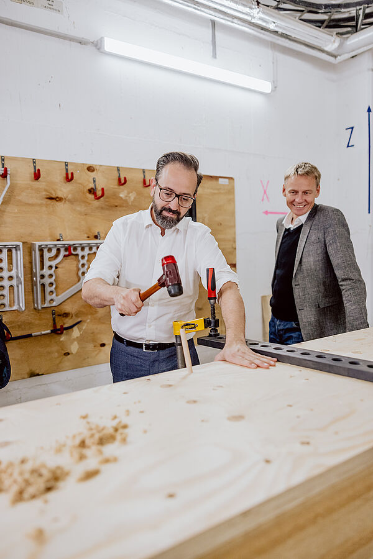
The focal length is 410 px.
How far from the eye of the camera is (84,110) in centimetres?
263

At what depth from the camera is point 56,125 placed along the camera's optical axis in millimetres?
2512

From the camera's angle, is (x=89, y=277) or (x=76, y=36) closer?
(x=89, y=277)

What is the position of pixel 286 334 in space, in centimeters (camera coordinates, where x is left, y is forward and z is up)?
(-64, 259, -35)

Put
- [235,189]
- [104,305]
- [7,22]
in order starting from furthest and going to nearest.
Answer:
[235,189] → [7,22] → [104,305]

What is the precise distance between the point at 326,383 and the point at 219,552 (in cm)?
66

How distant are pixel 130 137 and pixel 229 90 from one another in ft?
3.60

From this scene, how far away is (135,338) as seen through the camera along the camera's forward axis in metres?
2.02

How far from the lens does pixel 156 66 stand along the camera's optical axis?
9.68 feet

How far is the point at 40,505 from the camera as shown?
588mm

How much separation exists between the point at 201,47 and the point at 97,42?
3.04ft

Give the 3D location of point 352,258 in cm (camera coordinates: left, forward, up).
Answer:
(-95, 233, 12)

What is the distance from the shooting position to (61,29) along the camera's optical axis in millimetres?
2514

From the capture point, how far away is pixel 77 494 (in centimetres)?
62

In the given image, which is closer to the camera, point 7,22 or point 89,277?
point 89,277

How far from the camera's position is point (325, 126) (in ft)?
13.5

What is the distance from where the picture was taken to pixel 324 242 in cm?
243

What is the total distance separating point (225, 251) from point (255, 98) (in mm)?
1403

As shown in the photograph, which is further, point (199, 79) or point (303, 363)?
point (199, 79)

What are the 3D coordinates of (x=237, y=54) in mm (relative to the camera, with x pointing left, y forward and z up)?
(-429, 3408, 1879)

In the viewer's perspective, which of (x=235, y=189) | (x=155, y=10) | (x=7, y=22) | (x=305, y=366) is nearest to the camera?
(x=305, y=366)

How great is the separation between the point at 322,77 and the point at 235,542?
4.39m

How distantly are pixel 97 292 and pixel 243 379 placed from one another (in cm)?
82
